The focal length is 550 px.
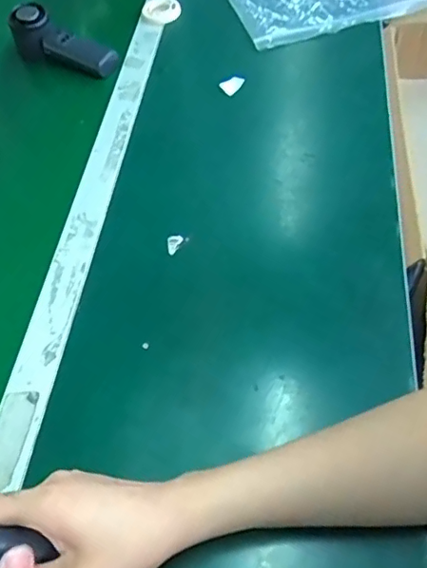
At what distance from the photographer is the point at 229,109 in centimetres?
66.5

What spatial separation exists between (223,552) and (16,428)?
0.630 feet

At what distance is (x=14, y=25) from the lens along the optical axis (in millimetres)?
733

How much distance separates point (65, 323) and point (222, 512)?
0.774 ft

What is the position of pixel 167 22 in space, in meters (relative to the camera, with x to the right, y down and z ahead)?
(-0.065, -0.374, 0.772)

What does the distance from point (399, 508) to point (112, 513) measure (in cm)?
18.4

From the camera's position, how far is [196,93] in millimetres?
684

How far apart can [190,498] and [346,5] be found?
668 millimetres

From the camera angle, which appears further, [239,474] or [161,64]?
[161,64]

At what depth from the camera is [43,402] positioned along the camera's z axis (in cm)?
47.0

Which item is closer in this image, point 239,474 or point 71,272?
point 239,474

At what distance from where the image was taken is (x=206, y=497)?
355 millimetres

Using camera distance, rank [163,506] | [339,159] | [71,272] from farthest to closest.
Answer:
[339,159] → [71,272] → [163,506]

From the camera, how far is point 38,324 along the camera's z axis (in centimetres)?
51.0

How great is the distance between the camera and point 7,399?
47.2 centimetres

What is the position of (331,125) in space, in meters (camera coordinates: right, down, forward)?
(0.133, -0.180, 0.627)

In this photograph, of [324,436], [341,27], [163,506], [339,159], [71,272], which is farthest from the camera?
[341,27]

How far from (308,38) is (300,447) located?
53.8cm

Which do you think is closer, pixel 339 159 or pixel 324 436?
pixel 324 436

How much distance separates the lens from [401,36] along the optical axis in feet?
2.533

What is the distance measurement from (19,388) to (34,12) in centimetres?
52.2

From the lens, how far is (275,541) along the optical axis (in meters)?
0.396

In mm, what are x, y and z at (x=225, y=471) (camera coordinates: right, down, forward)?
(8, 123, 370)
